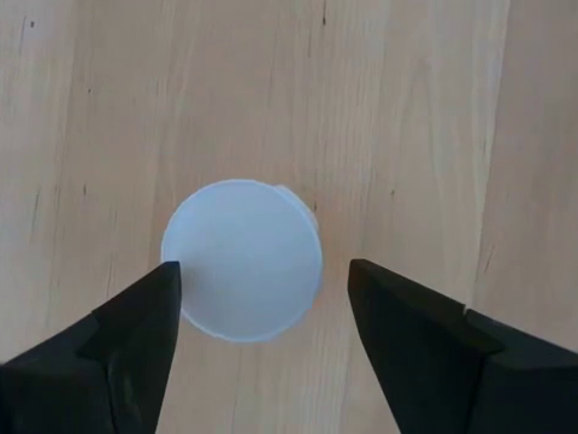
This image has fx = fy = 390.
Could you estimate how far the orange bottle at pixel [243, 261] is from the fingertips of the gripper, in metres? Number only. 0.011
